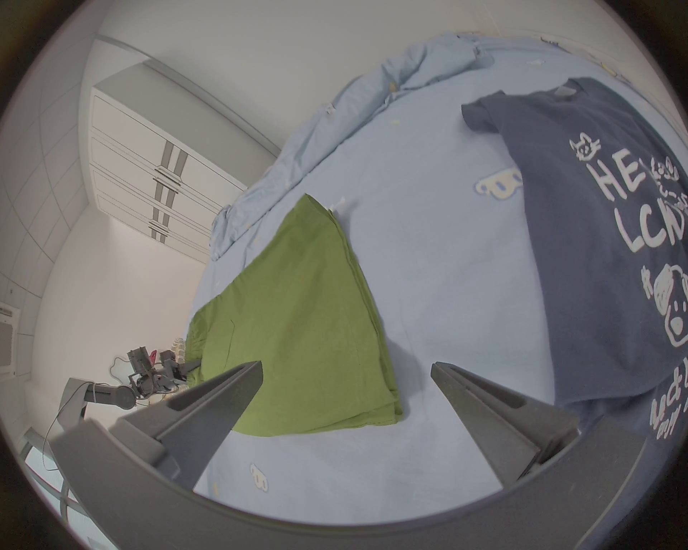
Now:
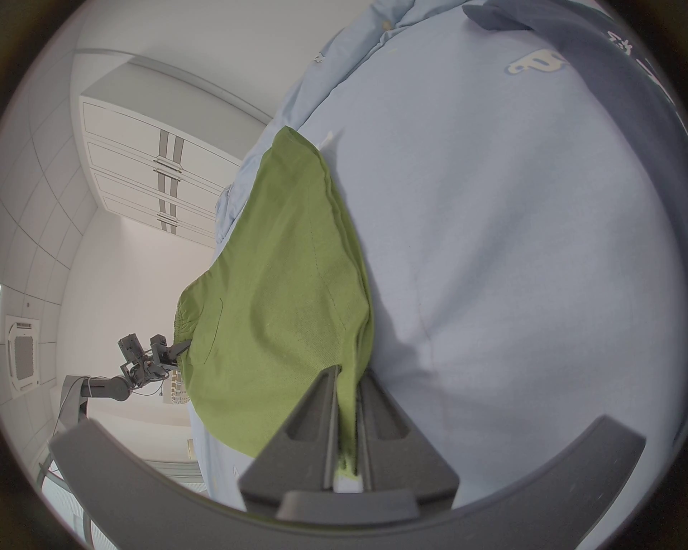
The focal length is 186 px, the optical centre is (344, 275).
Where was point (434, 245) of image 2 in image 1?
[411, 307]
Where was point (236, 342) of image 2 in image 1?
[265, 358]
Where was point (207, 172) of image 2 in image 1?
[206, 189]
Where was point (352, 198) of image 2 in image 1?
[365, 268]
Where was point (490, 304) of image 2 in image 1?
[433, 336]
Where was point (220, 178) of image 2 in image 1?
[219, 196]
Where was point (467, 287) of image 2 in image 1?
[424, 328]
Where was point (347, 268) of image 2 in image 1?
[364, 314]
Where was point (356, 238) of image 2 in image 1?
[369, 296]
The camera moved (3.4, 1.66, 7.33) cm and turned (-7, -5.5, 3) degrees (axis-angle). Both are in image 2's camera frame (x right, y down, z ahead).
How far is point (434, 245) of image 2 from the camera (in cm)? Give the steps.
Same point in image 1: (411, 307)
Lens distortion: small
With the camera's turn undone = (411, 307) rotated by (7, 5.5, -3) degrees = (432, 281)
Parallax in y = 281 - 245 = 36 px
Pixels from centre = 281 - 275 = 6 px
Depth = (focal length × move down - pixels from centre × move ahead) / parallax = (186 × 1.66 - 6 × 7.33) / 36 = (308.76 - 43.98) / 36 = 264.78 / 36 = 7.4 cm
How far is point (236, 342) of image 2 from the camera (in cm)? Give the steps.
Same point in image 1: (265, 358)
Lens distortion: too large to triangulate
Depth by eye ≈ 16.9 cm
